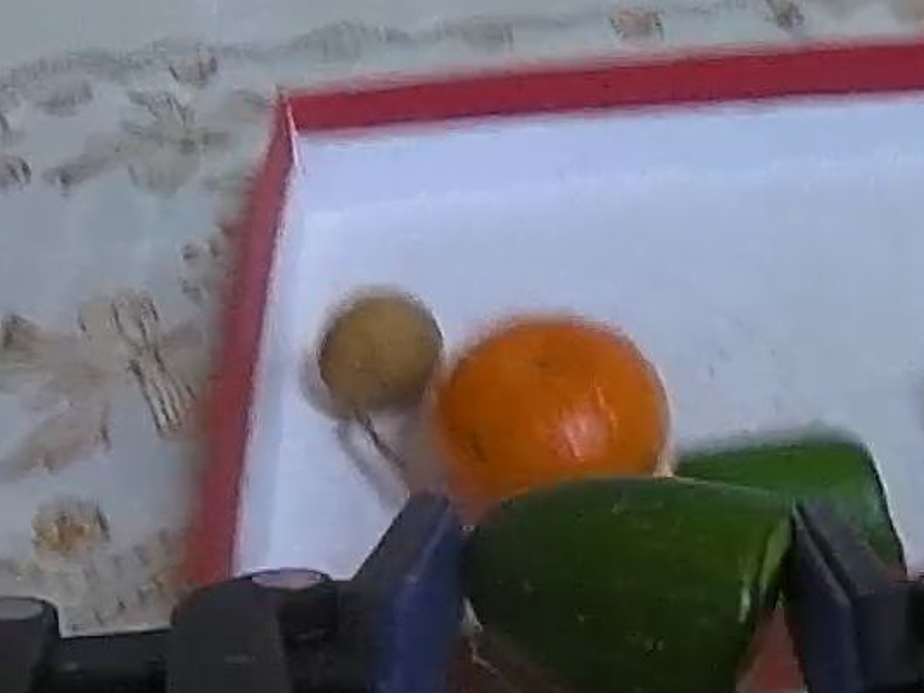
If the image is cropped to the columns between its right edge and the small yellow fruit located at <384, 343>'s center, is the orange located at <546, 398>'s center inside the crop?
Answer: yes
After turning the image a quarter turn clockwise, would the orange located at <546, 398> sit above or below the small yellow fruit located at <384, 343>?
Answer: below
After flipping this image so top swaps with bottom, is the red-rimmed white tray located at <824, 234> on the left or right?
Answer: right
